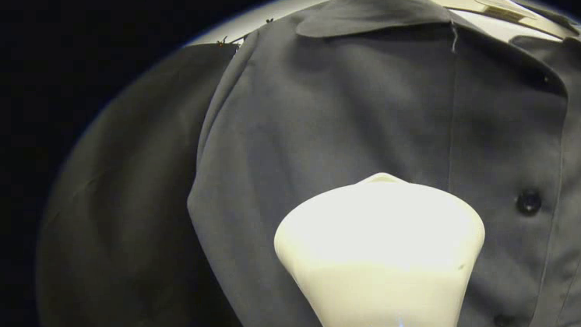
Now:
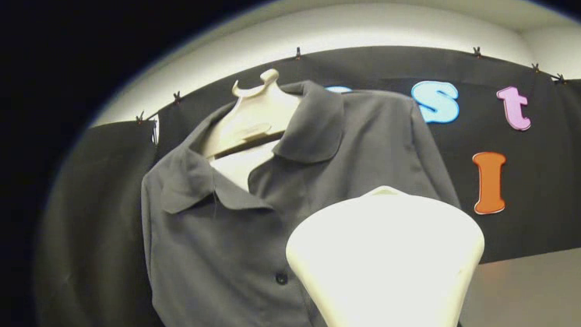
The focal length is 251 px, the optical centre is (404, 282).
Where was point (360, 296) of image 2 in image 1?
moved
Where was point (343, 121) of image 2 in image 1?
out of view
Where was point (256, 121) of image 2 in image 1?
out of view
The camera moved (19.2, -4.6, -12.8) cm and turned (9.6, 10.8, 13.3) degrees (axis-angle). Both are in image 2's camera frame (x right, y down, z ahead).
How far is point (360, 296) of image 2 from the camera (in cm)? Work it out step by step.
Match in image 1: it moved, so can't triangulate
Depth by eye: about 10.6 cm
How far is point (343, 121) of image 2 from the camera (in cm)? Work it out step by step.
Match in image 1: out of view, so can't triangulate
Depth by eye: about 22.4 cm
